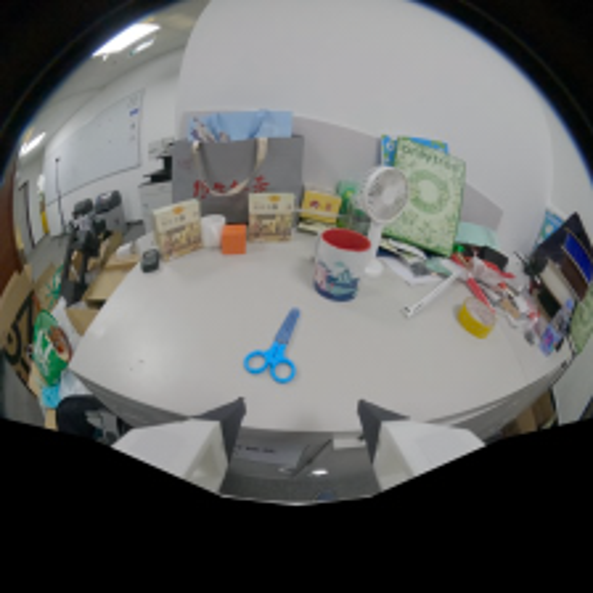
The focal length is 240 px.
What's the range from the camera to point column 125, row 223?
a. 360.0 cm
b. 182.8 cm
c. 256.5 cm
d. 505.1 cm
c

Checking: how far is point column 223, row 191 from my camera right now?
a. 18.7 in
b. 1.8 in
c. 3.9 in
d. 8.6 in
a

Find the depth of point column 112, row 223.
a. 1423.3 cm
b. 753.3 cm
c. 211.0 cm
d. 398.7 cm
c

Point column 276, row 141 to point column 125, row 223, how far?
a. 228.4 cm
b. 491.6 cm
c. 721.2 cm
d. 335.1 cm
d

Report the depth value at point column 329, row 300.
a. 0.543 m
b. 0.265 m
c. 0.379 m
c

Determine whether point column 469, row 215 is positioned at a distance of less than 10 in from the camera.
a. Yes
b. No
b

